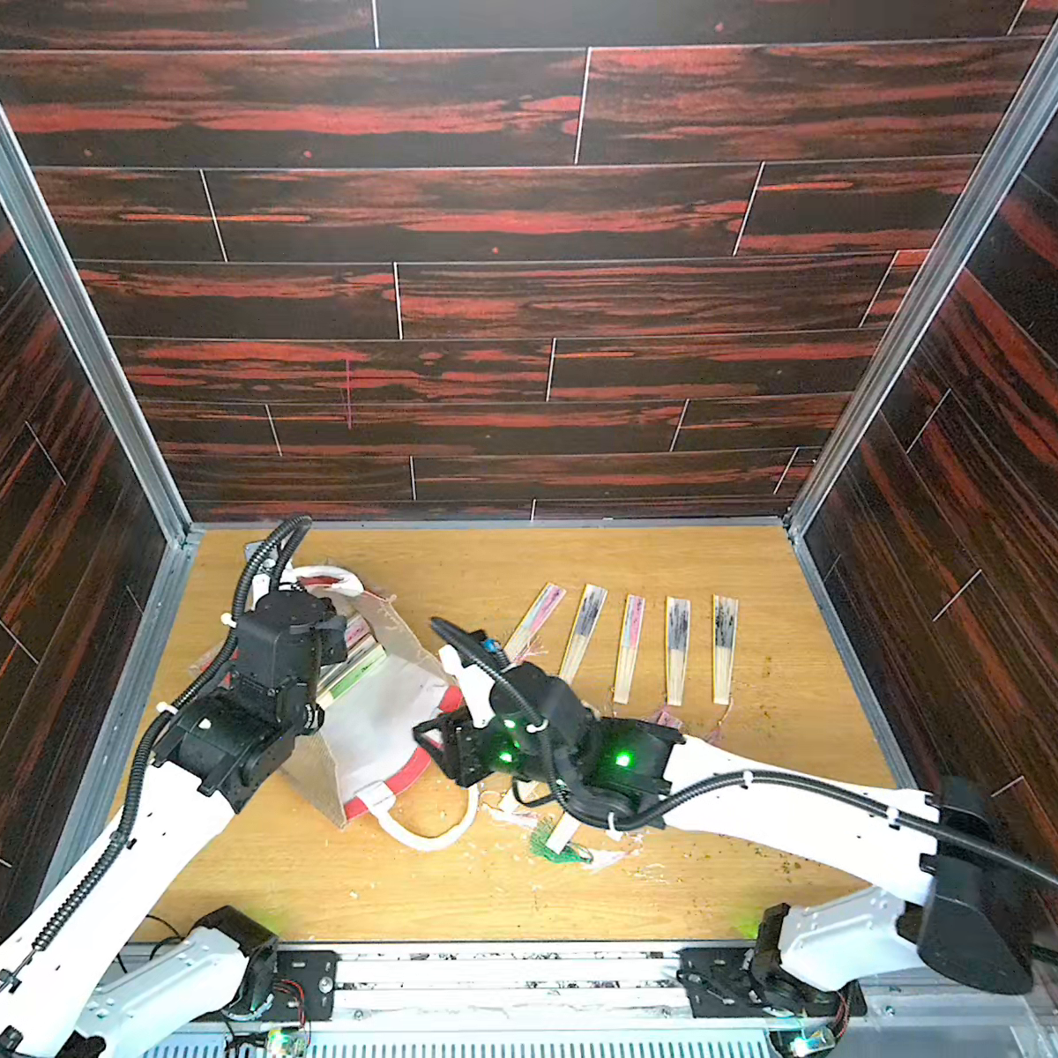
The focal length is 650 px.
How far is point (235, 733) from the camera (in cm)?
49.9
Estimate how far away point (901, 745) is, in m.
0.982
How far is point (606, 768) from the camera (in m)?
0.540
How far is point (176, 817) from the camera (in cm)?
45.7
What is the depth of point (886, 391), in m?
1.003
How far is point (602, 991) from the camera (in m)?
0.759
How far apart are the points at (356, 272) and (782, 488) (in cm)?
83.9
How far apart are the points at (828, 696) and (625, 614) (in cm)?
32.6
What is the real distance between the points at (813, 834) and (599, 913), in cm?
42.8
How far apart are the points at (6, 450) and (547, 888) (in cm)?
86.1
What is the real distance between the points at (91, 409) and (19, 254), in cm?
22.0
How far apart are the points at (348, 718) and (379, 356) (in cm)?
54.0
